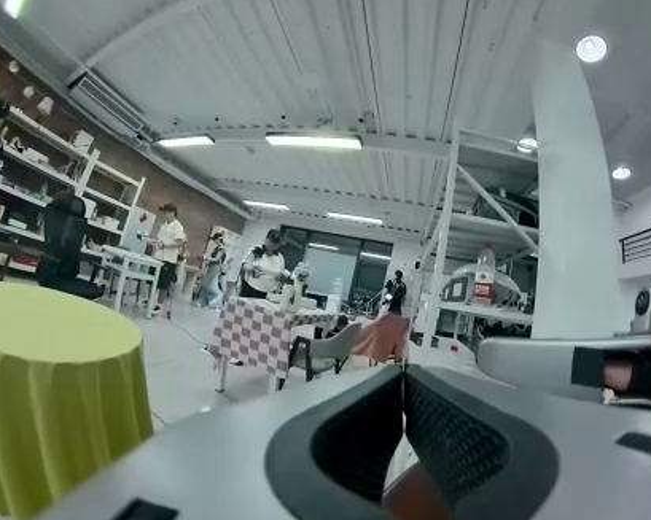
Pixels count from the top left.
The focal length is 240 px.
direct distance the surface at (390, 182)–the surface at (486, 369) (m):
3.95
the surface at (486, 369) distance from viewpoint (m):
0.11
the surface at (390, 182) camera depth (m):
3.70
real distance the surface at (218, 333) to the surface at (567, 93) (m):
2.72
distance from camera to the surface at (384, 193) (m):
4.15
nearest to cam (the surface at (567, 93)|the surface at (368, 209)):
surface at (567, 93)
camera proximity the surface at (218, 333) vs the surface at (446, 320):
surface at (218, 333)
